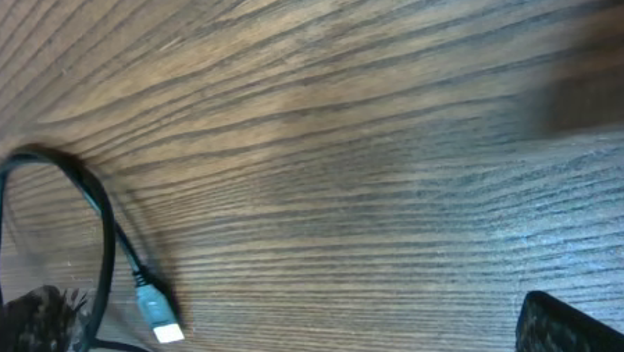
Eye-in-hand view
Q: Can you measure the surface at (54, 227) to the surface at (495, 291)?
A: 24.5 cm.
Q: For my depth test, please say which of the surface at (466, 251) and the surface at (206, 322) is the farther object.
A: The surface at (206, 322).
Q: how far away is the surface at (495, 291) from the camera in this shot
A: 15.1 cm.
